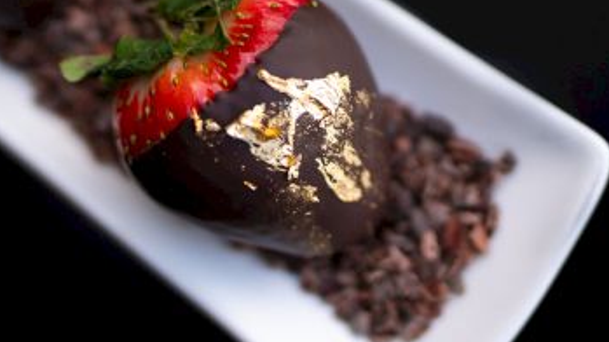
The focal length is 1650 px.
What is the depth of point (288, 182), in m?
0.24
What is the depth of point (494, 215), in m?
0.26
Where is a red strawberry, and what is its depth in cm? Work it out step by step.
Location: (248, 112)
Edge pixels: (157, 14), (370, 231)
Apparent size = √((370 − 157)² + (231 − 14)²) = 304 px
True size ≈ 4.4 cm
Distance = focal length × true size ÷ apparent size = 1650 × 4.4 ÷ 304 = 23.9 cm
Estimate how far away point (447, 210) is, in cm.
26.5
